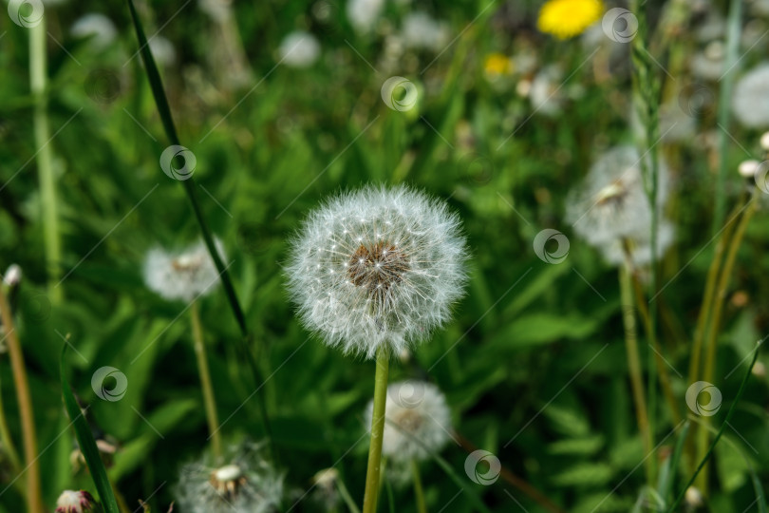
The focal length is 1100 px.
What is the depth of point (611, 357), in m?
0.45
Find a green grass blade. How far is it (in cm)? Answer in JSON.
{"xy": [672, 465], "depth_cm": 29.1}
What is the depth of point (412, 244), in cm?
26.4
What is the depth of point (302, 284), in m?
0.27
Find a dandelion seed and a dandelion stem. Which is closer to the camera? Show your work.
Dandelion seed: at (378, 268), depth ≈ 25.9 cm
Dandelion stem: at (717, 326), depth ≈ 36.1 cm
Comparison: 25.9 < 36.1
Answer: dandelion seed
